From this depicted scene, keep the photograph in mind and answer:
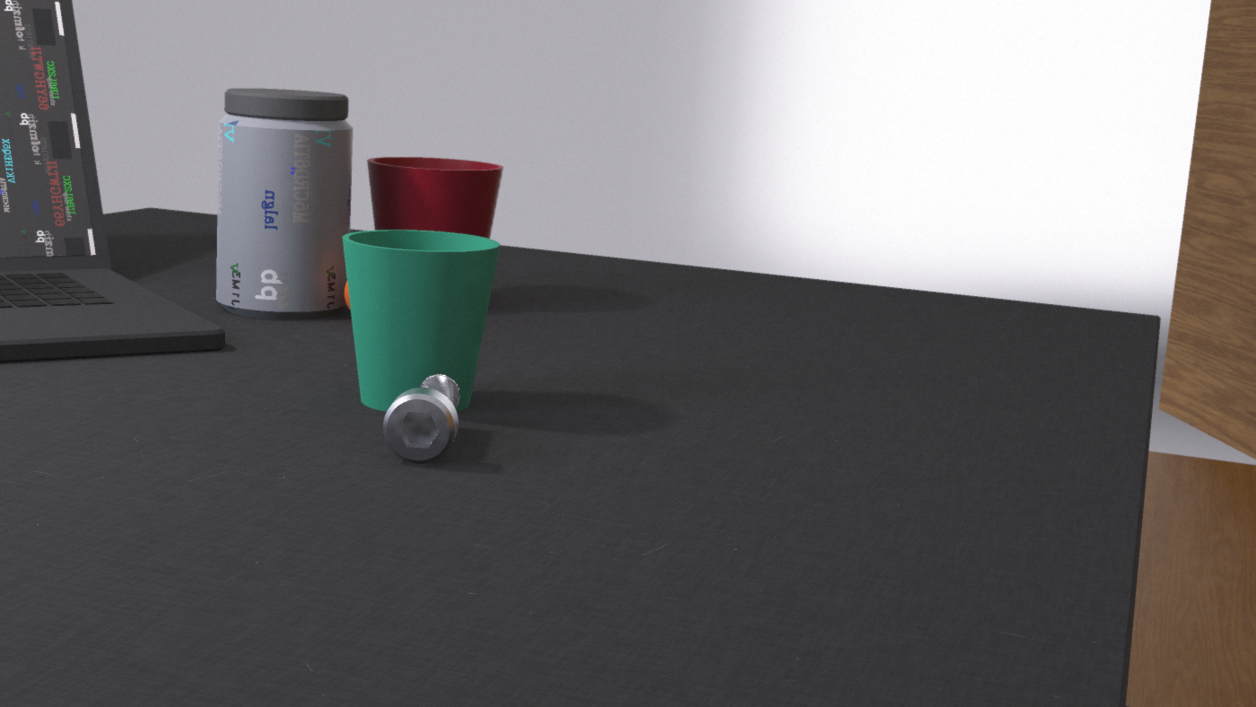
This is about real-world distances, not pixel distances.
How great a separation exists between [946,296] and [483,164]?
15.57 inches

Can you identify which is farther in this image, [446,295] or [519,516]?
[446,295]

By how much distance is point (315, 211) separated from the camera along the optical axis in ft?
3.301

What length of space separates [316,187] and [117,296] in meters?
0.136

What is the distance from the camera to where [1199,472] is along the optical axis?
470.1cm

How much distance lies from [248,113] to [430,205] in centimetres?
12.7

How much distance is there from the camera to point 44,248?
1074mm

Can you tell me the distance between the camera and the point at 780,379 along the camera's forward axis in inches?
36.79

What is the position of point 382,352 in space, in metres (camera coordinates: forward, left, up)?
(0.790, 0.117, 0.001)

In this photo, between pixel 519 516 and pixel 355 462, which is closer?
pixel 519 516

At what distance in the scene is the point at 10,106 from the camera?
42.90 inches

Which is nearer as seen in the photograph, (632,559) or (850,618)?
(850,618)

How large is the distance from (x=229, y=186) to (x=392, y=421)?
35.8cm

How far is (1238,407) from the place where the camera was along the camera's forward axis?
5.007 meters

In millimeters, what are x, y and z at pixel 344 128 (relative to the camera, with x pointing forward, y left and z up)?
(1015, 175, 138)

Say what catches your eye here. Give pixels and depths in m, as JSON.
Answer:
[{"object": "jar", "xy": [283, 203], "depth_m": 0.997}, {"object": "bolt", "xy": [423, 421], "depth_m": 0.711}]

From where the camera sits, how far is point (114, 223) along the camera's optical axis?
139.8 centimetres

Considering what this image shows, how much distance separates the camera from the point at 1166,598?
357.2 cm
